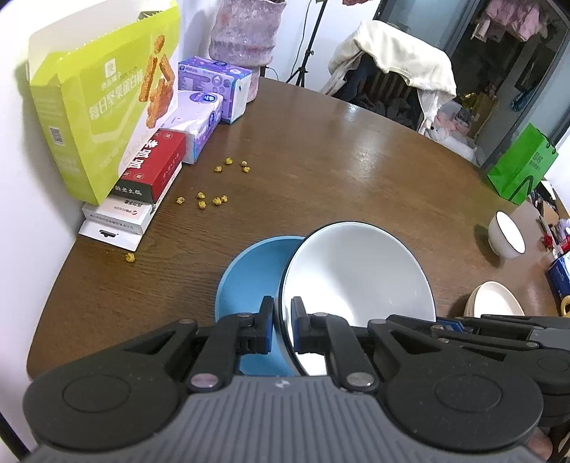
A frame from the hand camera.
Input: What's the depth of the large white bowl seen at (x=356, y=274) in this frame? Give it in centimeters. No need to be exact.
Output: The distance between the lens and the large white bowl seen at (x=356, y=274) is 18 cm.
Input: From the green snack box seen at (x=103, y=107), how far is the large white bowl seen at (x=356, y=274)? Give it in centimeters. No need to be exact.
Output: As the crow flies, the green snack box seen at (x=103, y=107) to the large white bowl seen at (x=356, y=274) is 27 cm.
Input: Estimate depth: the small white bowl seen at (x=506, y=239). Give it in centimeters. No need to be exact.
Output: The depth of the small white bowl seen at (x=506, y=239) is 42 cm.
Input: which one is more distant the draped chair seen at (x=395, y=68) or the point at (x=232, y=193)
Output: Between the draped chair seen at (x=395, y=68) and the point at (x=232, y=193), the more distant from the lens is the draped chair seen at (x=395, y=68).
